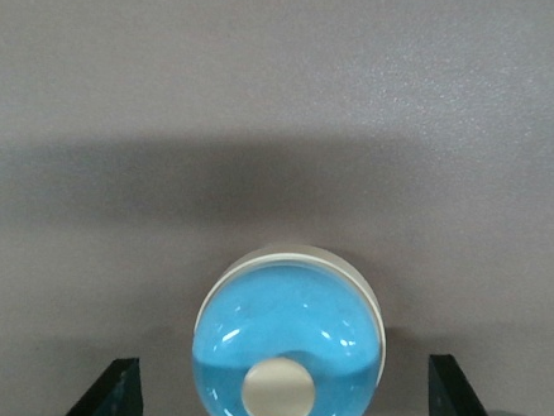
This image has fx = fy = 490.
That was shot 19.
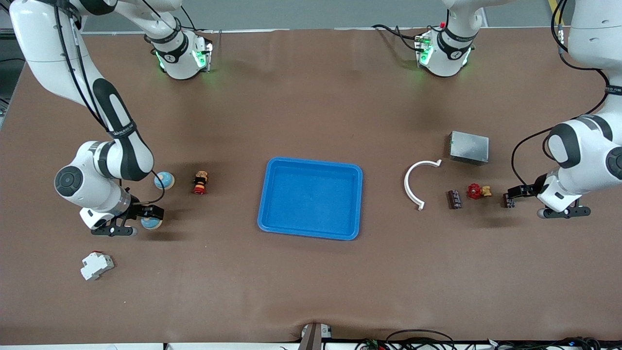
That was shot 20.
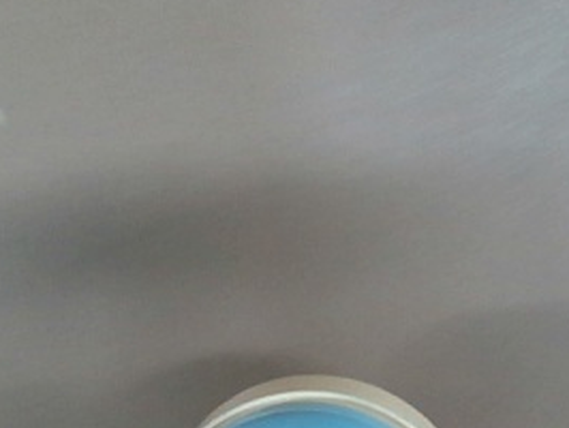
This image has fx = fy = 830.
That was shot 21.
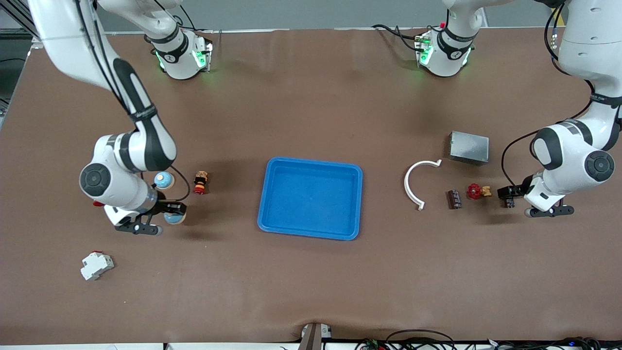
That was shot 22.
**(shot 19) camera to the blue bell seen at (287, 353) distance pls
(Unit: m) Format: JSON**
{"value_m": 0.135}

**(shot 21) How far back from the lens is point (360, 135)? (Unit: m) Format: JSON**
{"value_m": 0.217}

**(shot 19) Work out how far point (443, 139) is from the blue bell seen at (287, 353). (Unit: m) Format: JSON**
{"value_m": 0.085}

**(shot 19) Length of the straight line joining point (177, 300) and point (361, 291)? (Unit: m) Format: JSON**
{"value_m": 0.065}

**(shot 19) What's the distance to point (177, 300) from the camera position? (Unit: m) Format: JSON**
{"value_m": 0.177}

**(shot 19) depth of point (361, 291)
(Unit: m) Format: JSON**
{"value_m": 0.156}

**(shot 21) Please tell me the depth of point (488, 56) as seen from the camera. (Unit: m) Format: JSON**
{"value_m": 0.212}

